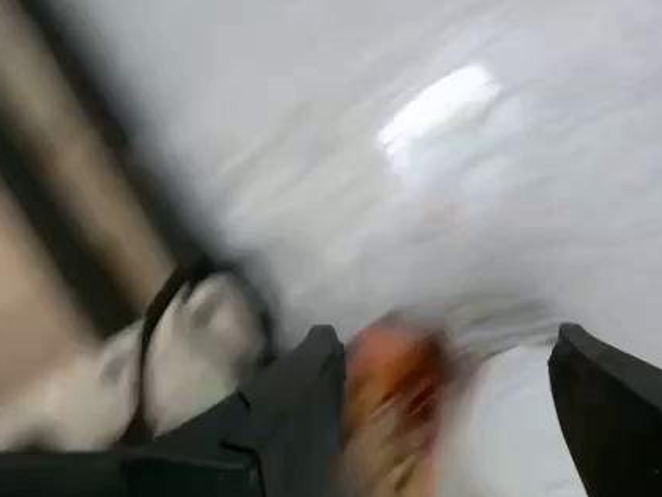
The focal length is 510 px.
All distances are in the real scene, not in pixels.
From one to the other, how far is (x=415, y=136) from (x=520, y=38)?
0.064 metres

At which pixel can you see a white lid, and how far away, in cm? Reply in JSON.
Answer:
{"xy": [511, 439], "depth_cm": 13.2}

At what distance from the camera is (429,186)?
23.7 centimetres

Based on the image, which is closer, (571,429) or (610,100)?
(571,429)

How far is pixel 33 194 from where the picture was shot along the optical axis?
0.951ft

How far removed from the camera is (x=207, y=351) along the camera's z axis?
260mm

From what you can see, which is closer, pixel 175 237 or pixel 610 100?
pixel 610 100

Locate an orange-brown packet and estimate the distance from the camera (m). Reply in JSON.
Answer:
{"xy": [393, 401], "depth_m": 0.169}

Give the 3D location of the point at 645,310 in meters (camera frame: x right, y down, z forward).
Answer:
(0.144, 0.028, 0.216)

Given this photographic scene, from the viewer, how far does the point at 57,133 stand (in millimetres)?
283

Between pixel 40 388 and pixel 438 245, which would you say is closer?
pixel 438 245

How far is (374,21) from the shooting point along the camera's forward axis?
0.237 m

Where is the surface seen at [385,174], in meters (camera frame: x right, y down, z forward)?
(0.026, -0.035, 0.242)

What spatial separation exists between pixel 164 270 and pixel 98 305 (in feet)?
0.160

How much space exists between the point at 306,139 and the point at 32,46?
150 mm

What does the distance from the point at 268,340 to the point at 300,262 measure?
4.3 cm

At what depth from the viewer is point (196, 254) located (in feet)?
0.867

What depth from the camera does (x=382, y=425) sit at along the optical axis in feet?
0.561

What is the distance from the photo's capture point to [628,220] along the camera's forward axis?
0.215 m
